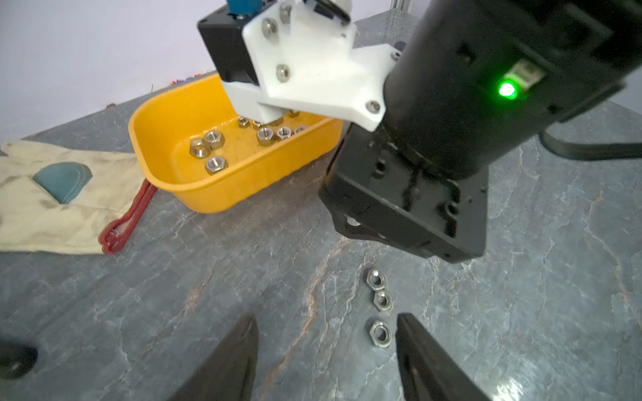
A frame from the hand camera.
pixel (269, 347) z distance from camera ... 19.6 centimeters
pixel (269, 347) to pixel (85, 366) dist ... 15.4 centimeters
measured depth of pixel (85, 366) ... 18.9 centimeters
